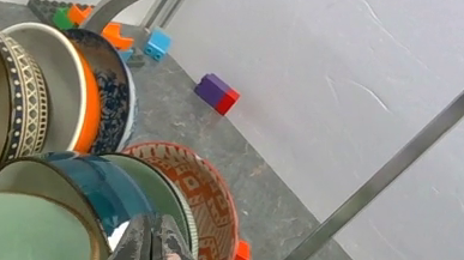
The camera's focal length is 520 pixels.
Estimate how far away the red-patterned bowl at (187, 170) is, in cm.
33.6
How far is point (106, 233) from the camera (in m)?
0.235
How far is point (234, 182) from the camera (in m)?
0.658
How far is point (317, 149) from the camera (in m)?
0.745
